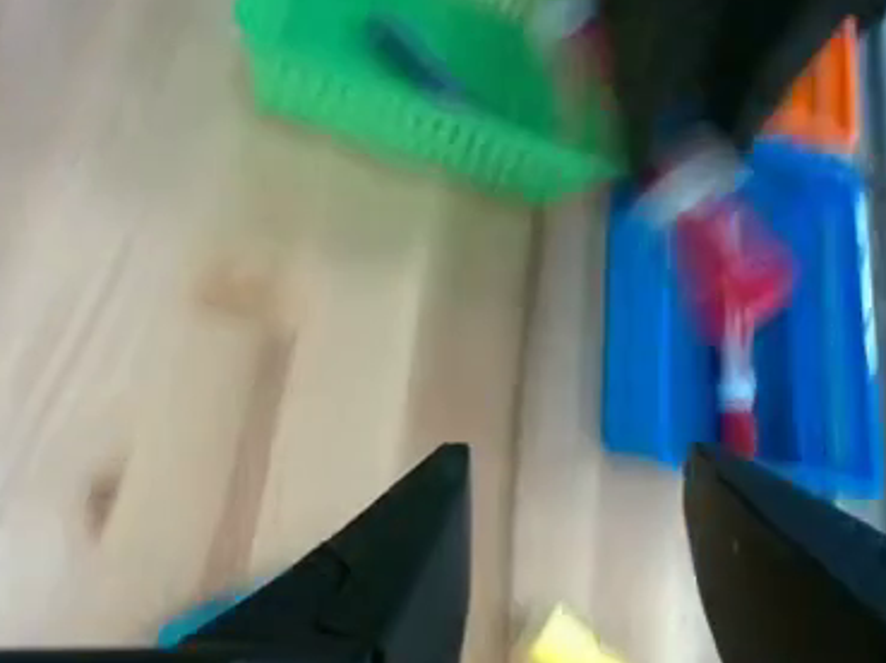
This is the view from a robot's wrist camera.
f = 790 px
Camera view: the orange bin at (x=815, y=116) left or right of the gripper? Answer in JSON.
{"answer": "right"}

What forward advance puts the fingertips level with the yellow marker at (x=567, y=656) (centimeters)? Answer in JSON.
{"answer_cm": 13}

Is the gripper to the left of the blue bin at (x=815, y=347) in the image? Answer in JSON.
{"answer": true}

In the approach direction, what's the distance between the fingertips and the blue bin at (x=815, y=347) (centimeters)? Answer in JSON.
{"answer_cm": 24}

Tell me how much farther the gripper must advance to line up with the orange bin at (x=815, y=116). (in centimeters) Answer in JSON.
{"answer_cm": 29}

